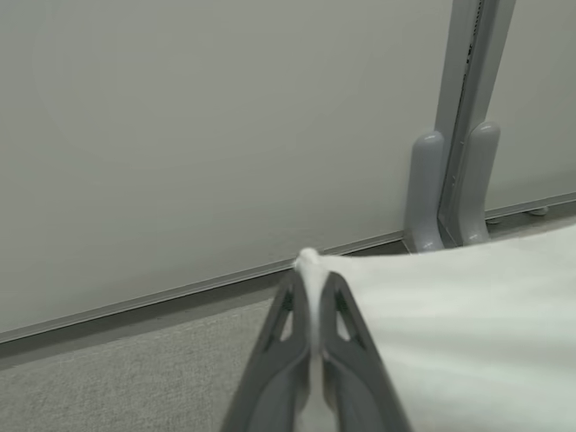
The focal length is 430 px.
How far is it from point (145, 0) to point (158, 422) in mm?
280

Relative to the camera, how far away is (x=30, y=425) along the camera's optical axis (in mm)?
186

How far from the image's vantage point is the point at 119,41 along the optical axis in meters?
0.330

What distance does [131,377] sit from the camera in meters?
0.200

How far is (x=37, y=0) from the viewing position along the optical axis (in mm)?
309

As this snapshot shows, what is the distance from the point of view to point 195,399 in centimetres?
18.4

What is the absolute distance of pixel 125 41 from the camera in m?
0.330

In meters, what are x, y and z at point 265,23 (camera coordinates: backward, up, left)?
(-0.338, 0.146, 0.016)

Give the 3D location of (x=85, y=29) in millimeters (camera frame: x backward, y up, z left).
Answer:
(-323, 132, 143)

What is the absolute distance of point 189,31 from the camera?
0.333 metres

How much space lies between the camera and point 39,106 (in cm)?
35.0

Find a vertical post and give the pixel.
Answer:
(467,96)

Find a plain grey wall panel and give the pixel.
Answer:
[72,96]
